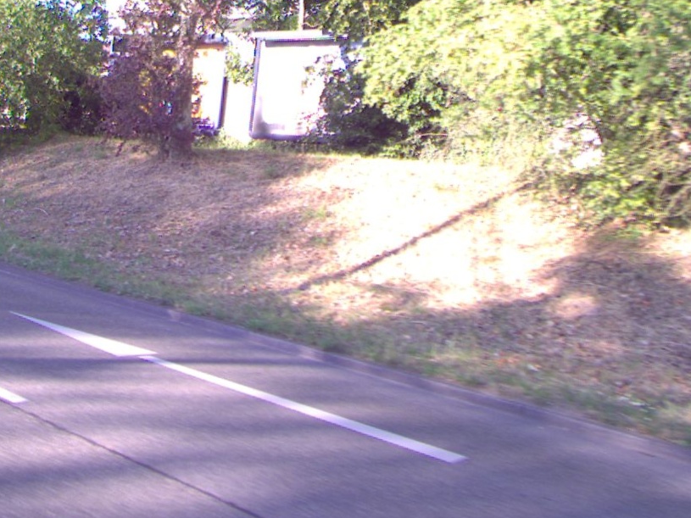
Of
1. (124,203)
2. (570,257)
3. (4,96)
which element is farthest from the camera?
(4,96)

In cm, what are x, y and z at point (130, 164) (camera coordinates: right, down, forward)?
(-482, -202, 1815)

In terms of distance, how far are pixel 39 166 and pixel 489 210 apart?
36.9 feet

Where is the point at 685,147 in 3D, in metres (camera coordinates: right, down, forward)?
(3.65, -1.20, 9.73)

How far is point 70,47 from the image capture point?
75.1ft

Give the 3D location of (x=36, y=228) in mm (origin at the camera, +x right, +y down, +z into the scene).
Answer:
(-5630, -507, 14591)

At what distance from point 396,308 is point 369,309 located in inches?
13.1

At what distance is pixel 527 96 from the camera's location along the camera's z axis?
30.4 feet

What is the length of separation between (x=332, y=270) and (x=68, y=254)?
4.11m

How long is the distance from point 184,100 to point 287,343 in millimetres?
9320

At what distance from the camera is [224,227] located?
1425 cm

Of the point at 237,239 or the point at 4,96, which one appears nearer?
the point at 237,239

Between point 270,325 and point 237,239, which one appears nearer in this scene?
point 270,325

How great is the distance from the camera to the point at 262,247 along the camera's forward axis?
13.4 metres

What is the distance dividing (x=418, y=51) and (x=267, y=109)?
12634mm

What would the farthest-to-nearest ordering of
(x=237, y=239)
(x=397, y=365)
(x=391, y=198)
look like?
(x=391, y=198) > (x=237, y=239) > (x=397, y=365)

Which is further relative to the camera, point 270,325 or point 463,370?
point 270,325

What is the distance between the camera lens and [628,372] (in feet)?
28.9

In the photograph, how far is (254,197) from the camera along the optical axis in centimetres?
1547

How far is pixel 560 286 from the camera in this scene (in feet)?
36.2

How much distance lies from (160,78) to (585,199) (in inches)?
338

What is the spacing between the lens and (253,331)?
9.16 m

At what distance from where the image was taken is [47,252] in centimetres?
1255
